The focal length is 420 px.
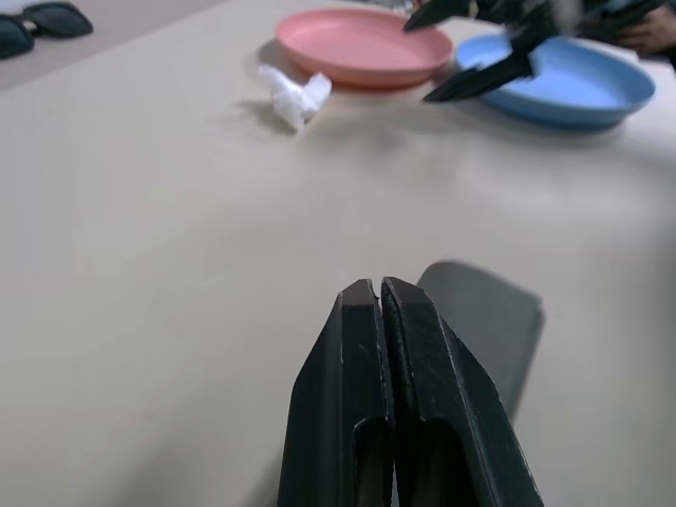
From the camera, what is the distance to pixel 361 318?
2.90 inches

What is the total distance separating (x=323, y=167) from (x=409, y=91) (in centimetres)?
15.8

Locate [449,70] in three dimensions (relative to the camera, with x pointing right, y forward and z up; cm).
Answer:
(11.4, 42.8, 19.1)

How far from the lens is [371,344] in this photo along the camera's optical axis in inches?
2.65

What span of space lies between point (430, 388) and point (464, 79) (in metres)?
0.299

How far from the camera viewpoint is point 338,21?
1.637 feet

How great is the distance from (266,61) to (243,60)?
24 mm

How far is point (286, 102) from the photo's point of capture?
1.069 feet

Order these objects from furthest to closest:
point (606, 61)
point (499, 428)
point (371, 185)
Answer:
point (606, 61) > point (371, 185) > point (499, 428)

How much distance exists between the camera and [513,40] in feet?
0.940

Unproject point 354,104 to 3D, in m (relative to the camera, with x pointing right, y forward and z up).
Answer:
(0.014, 0.369, 0.134)

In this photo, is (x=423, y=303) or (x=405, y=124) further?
(x=405, y=124)

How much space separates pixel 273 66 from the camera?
0.419 metres

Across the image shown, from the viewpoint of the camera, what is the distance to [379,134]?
1.096 feet

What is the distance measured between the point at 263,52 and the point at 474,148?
0.260 m

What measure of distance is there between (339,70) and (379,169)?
0.135 m

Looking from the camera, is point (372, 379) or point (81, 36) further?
point (81, 36)

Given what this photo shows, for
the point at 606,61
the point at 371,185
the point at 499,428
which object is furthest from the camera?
the point at 606,61

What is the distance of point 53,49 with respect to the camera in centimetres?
43.9

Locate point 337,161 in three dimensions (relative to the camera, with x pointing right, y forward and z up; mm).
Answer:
(-1, 303, 68)

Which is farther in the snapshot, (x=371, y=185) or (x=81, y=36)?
(x=81, y=36)

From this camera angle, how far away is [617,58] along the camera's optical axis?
0.442 m

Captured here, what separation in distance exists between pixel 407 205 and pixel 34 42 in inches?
18.20
